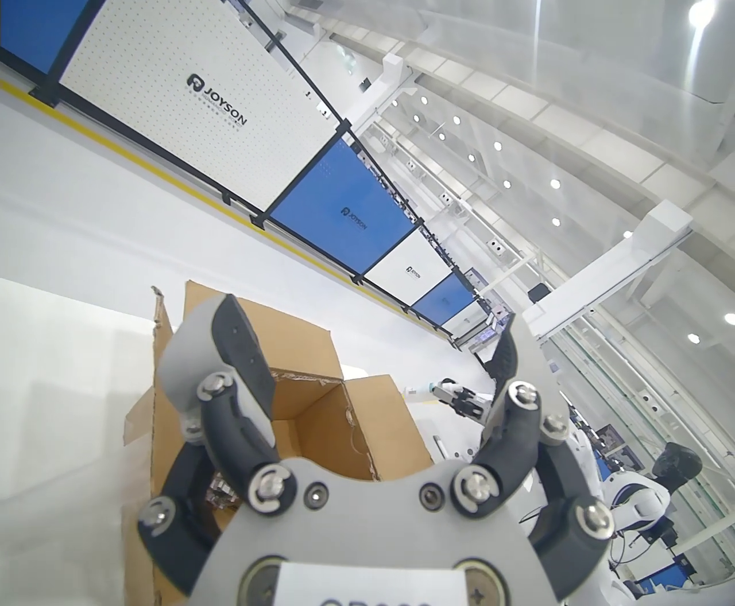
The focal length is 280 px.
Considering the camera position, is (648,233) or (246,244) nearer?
(246,244)

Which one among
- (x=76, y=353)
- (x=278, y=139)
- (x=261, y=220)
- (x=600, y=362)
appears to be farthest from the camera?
(x=600, y=362)

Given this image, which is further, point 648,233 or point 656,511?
point 648,233

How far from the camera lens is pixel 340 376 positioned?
1.794 feet

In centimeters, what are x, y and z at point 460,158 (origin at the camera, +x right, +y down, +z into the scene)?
(255.2, -436.0, 814.1)

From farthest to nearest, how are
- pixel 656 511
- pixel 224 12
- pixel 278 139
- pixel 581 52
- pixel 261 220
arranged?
pixel 581 52
pixel 261 220
pixel 278 139
pixel 224 12
pixel 656 511

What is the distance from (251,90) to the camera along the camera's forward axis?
1.767 m

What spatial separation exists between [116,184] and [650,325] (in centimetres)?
1084.0

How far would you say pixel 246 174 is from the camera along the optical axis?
2.161 metres

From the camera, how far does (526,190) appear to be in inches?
312.89

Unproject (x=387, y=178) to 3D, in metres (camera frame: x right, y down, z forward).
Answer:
(0.123, -1.247, 2.721)

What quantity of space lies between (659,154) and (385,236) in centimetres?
702.3

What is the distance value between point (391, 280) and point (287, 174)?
83.08 inches

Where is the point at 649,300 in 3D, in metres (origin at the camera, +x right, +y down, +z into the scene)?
(7.614, -0.083, 7.156)

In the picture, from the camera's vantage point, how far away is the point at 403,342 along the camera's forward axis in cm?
374.2

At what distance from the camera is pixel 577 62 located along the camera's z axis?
5.252 meters

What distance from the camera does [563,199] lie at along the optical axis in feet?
23.707

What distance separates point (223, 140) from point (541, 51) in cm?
743.3

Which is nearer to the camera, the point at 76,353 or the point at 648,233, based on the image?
the point at 76,353

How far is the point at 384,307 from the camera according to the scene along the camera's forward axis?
13.238 ft

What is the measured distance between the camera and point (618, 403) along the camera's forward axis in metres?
7.007

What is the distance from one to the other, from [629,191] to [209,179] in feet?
28.656

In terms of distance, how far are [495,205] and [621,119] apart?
335.8 centimetres
